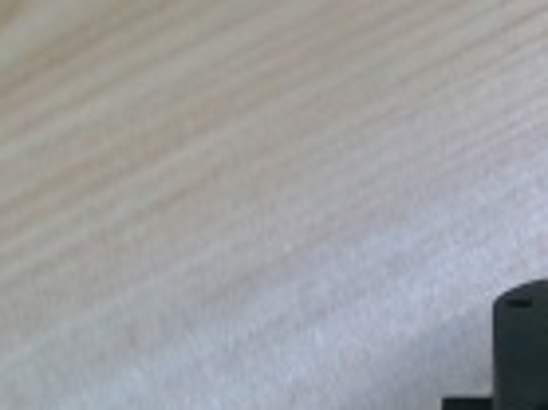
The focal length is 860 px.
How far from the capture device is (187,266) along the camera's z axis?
12.5 centimetres

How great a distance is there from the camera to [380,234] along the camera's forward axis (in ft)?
0.406

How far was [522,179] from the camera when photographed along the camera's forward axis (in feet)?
0.410

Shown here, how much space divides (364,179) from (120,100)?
0.039 metres

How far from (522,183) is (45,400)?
0.236ft

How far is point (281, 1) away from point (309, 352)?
2.41 inches

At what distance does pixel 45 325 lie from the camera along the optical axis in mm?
124

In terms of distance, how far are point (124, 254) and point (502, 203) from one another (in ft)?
0.177

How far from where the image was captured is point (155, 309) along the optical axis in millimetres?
123

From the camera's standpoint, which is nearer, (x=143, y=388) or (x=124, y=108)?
(x=143, y=388)

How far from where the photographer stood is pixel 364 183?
128 millimetres

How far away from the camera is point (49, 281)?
12.7cm

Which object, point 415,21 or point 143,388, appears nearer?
point 143,388

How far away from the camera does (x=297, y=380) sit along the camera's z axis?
4.50 inches

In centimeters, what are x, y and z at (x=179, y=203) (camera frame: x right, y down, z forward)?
(-1.3, 0.0, 13.0)

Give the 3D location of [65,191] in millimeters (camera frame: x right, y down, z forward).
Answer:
(-29, -1, 134)

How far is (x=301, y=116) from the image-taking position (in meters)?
0.135

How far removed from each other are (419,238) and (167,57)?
0.050 m

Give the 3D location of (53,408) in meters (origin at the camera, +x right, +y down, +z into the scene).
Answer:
(-0.028, 0.026, 0.117)

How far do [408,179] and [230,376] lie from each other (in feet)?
0.126
